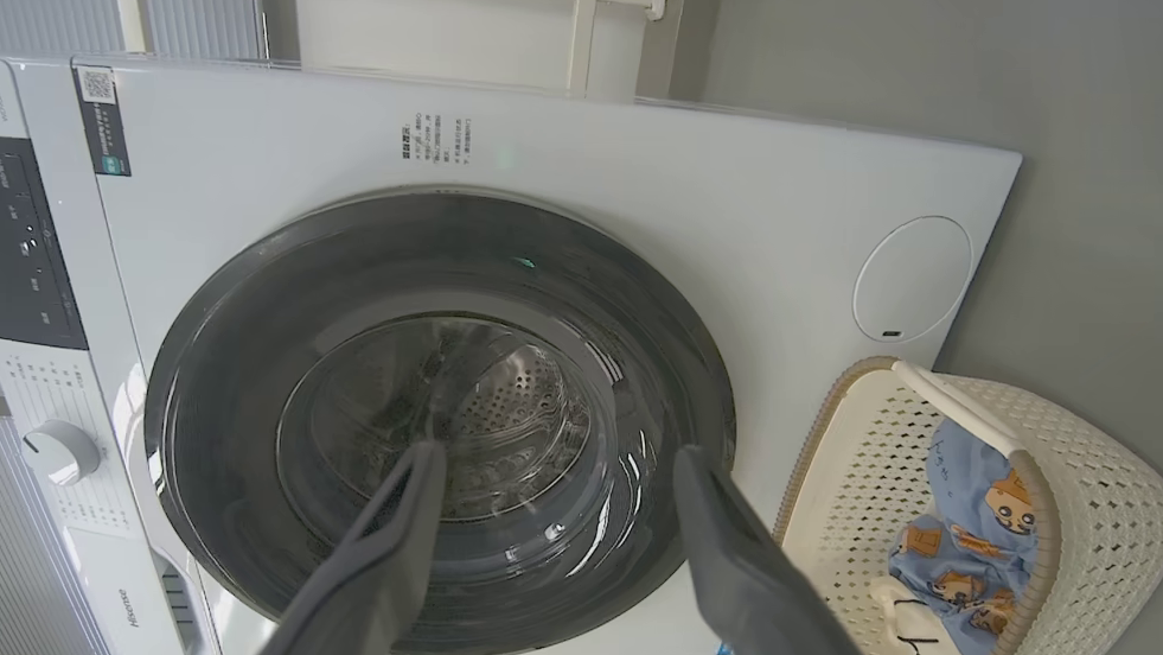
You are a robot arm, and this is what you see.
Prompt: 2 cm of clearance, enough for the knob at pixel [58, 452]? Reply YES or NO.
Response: NO

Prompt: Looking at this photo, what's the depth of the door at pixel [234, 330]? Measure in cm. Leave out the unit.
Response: 38.7

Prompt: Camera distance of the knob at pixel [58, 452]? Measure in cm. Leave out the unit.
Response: 44.9

